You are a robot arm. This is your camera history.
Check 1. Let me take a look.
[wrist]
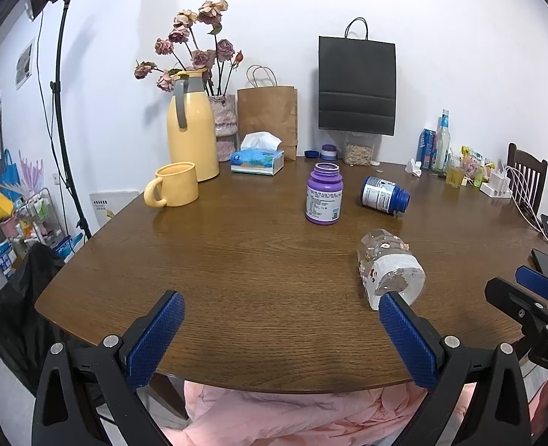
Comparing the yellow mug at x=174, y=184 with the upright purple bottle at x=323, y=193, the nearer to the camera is the upright purple bottle.
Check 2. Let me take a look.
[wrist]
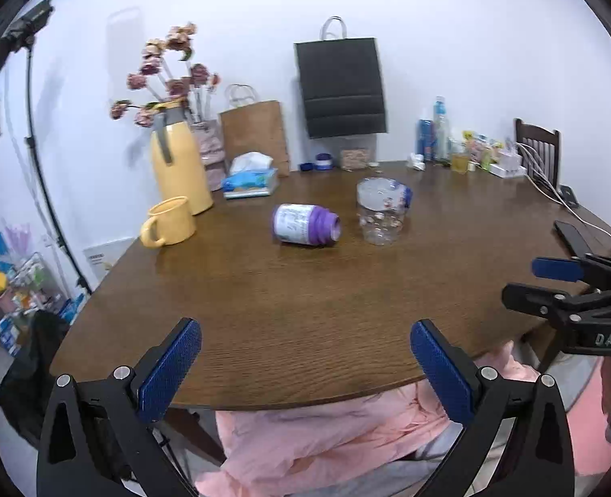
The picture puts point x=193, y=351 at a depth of 3.8 in.
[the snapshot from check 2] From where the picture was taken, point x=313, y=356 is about 8.8 in away.
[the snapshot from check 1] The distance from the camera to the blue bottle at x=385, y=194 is 16.0 in.
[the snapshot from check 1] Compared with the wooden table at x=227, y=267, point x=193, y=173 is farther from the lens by 6.7 in.
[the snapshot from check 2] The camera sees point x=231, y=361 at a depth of 8.9 in.
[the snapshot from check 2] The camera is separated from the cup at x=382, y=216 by 13.6 in.
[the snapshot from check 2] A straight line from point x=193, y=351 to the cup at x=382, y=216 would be 12.2 in long.
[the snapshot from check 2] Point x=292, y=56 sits 25.4 in from the camera.
